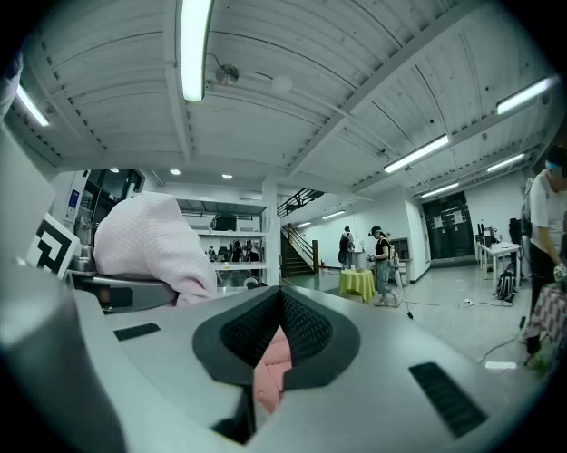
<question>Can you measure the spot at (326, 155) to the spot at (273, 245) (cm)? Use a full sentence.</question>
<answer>The segment joining the spot at (326, 155) and the spot at (273, 245) has a length of 188.7 cm.</answer>
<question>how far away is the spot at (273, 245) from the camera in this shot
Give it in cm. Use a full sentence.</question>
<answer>From the viewpoint of this photo, the spot at (273, 245) is 222.2 cm away.</answer>
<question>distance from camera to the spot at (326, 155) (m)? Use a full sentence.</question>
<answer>Measured from the camera, the spot at (326, 155) is 2.281 m away.</answer>
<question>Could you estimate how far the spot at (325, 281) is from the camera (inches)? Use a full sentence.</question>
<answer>The spot at (325, 281) appears at a camera distance of 139.7 in.</answer>
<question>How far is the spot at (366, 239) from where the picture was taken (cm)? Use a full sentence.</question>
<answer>The spot at (366, 239) lies at roughly 418.9 cm from the camera.</answer>
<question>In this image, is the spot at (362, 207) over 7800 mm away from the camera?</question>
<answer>nope</answer>
